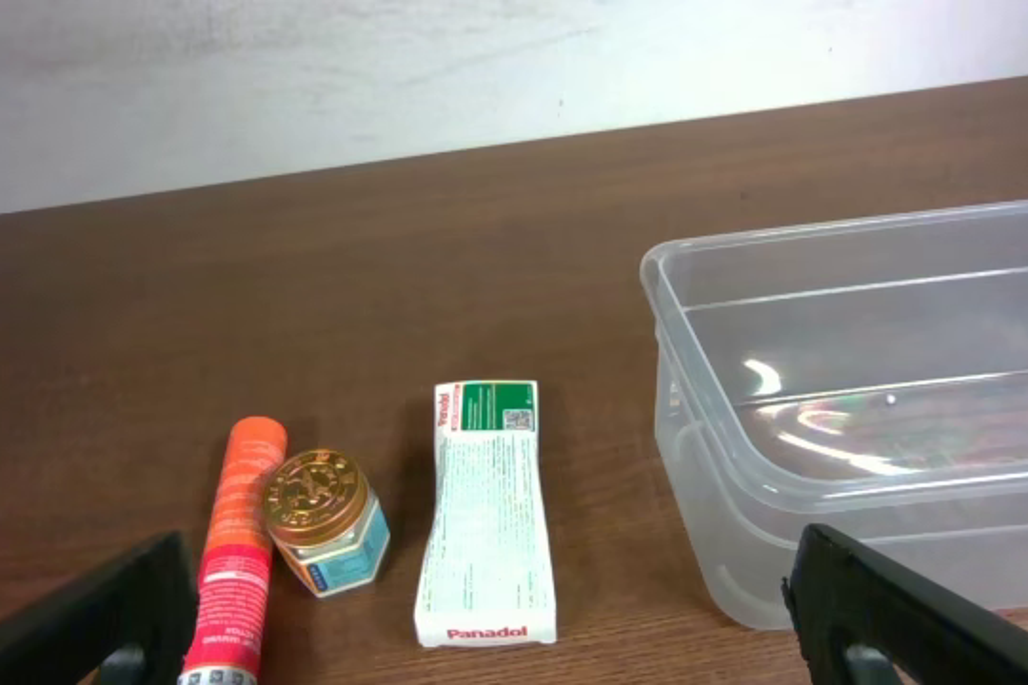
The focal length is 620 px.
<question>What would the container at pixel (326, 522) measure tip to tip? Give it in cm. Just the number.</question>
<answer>5.9</answer>
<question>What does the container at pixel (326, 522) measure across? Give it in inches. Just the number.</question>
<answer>1.6</answer>
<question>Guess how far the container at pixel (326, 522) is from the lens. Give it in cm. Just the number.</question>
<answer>23.2</answer>
